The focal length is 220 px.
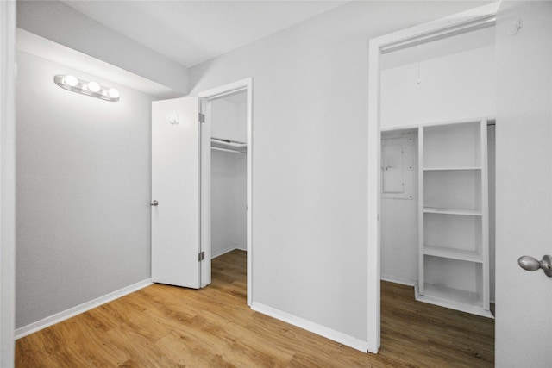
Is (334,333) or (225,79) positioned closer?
(334,333)

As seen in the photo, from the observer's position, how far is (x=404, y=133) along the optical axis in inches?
106

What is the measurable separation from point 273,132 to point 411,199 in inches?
73.9

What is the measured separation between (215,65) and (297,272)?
229 cm

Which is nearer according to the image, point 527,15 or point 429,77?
point 527,15

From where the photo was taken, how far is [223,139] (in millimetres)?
3557

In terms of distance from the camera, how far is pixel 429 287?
2.39 m

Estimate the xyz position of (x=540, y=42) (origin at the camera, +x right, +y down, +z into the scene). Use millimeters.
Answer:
(876, -469, 733)

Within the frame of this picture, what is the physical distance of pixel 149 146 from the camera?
2643 millimetres

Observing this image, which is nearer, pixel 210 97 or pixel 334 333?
pixel 334 333

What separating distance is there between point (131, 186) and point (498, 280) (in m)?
3.02

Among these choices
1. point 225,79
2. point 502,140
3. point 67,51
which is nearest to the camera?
point 502,140

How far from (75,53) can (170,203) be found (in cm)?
155

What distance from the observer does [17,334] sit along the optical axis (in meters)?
1.70

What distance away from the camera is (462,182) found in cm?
237

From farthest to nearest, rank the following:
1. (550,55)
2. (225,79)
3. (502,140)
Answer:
(225,79), (502,140), (550,55)

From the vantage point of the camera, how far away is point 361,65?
1596 millimetres

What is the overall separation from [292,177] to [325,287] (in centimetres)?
93

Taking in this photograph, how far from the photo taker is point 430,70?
249cm

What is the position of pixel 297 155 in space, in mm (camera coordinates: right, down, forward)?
(188, -243, 1888)

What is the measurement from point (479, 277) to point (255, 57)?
316cm

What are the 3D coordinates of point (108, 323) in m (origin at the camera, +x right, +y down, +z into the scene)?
(-1.42, 1.18, 1.87)

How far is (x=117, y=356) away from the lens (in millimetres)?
1507
